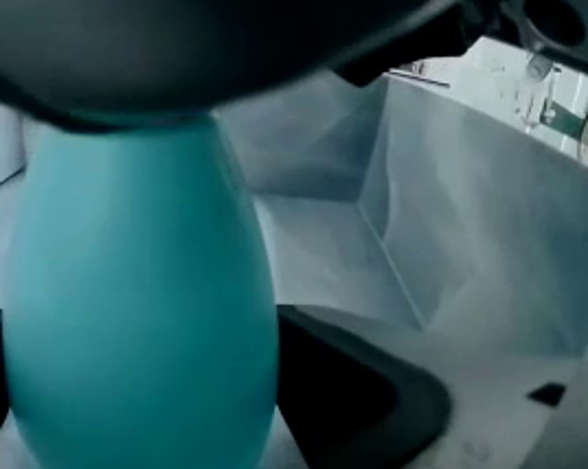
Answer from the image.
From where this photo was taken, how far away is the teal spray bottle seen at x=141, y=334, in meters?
0.049 m.
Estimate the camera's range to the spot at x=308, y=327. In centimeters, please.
7.0 cm.
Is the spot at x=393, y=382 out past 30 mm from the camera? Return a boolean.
True
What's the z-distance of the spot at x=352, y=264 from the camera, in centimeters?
25.7 cm.
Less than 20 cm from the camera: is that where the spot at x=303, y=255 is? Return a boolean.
False
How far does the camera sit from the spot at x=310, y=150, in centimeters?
29.5 cm.
